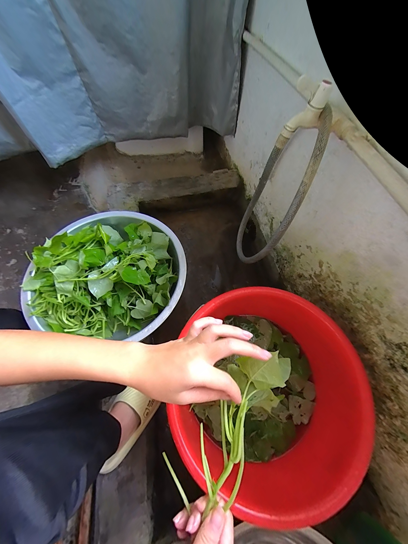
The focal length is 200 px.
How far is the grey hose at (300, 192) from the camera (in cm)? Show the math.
Edges: (326, 103), (252, 263)
Real size ~ 40.7 cm
Size in pixels = sqrt((326 - 252)**2 + (263 - 103)**2) = 176 px
Distance = focal length * real size / size in pixels = 200 * 40.7 / 176 = 46.3 cm
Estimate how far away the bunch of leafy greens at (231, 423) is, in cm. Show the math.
Edges: (278, 350), (203, 518)
Real size ~ 21.2 cm
Size in pixels = sqrt((278 - 203)**2 + (518 - 350)**2) = 184 px
Distance = focal length * real size / size in pixels = 200 * 21.2 / 184 = 23.0 cm
